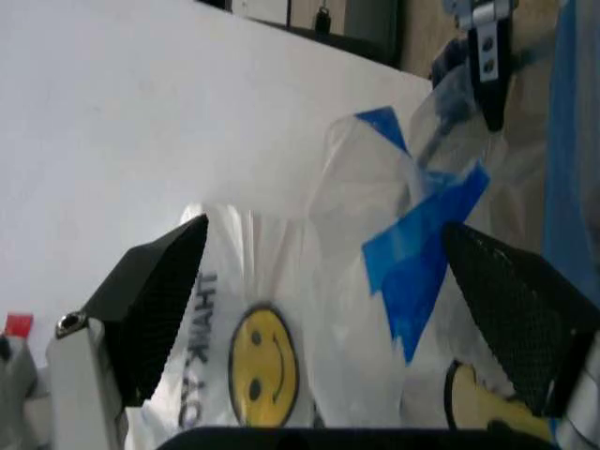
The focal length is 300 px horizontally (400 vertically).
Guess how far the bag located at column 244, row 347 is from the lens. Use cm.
Close to 37.5 cm.
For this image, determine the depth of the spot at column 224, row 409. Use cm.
The spot at column 224, row 409 sits about 34.6 cm away.
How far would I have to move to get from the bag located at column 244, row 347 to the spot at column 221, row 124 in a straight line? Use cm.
Straight line: 28.3 cm.
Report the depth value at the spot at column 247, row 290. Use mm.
Close to 410 mm.
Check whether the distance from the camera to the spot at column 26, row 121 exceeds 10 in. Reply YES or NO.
YES
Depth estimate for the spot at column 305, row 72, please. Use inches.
The depth is 23.7 in.
